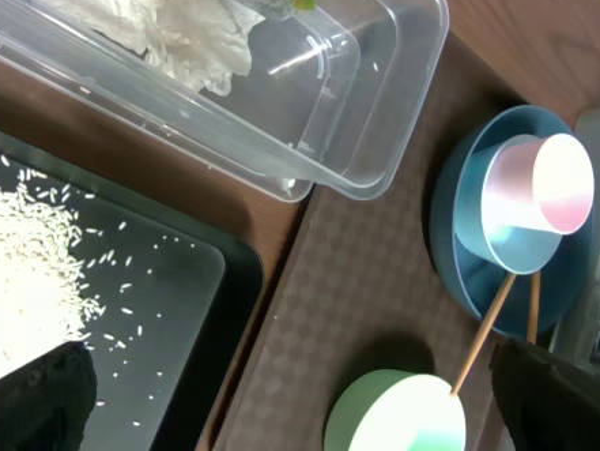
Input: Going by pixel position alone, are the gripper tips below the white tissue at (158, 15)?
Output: yes
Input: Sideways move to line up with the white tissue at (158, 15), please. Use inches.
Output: 2.8 in to the left
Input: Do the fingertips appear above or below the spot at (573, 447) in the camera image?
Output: above
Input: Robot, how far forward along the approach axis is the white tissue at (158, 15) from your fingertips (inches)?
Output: approx. 7.4 in
